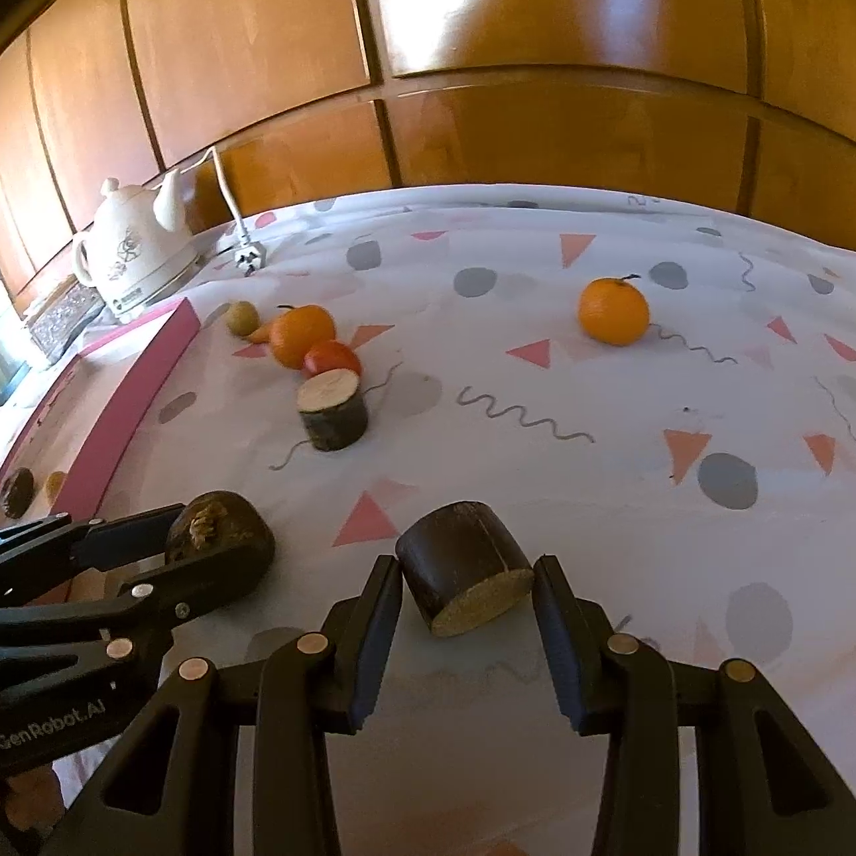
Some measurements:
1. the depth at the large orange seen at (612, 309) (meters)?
I'd estimate 0.197 meters.
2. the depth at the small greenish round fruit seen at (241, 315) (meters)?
I'd estimate 0.248 meters.
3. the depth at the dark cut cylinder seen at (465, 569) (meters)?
I'd estimate 0.102 meters.
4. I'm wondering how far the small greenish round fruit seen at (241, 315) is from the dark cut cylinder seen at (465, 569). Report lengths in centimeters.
25.2 centimeters
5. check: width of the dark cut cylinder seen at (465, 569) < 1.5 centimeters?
no
